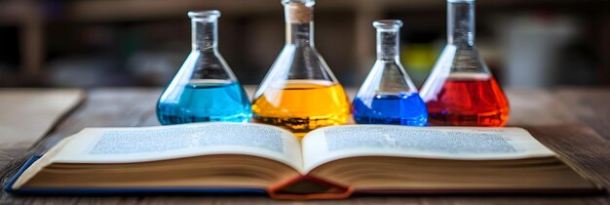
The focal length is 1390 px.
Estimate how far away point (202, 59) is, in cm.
121.5
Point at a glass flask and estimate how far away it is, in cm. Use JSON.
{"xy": [204, 81], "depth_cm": 121.0}
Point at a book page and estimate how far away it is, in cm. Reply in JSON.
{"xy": [419, 143], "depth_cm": 106.7}
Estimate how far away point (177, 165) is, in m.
1.01
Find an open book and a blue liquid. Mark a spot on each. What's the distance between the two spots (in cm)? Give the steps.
Open book: at (299, 162), depth ~ 103.0 cm
Blue liquid: at (206, 104), depth ~ 120.0 cm
Offset across the image ~ 9.2 cm
Depth offset = 120.0 - 103.0 = 17.0 cm
Total distance = sqrt(offset across the image**2 + depth offset**2) = sqrt(9.2**2 + 17.0**2) = 19.3 cm
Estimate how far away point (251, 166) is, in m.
1.00
